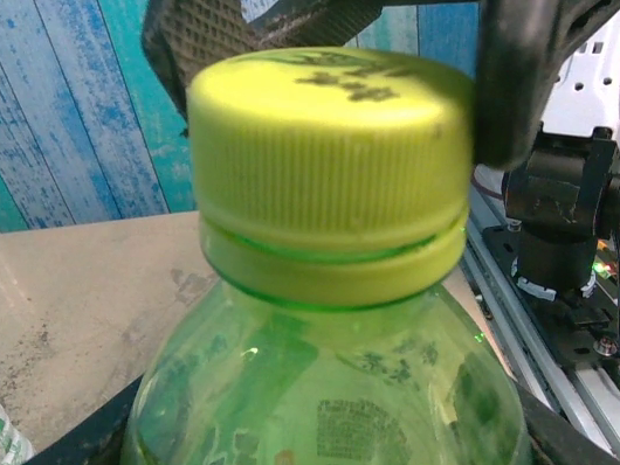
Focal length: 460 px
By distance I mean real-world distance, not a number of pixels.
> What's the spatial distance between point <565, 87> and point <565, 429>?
~33.5 centimetres.
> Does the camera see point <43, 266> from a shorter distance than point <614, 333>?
No.
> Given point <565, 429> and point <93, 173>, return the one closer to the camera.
Point <565, 429>.
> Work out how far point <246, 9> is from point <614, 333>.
~53.9 centimetres.
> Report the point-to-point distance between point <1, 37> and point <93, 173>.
~21.1 centimetres.
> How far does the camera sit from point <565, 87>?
~32.9 centimetres.
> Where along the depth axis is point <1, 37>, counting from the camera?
~60.4 centimetres.
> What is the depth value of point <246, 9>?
~58.1 centimetres.
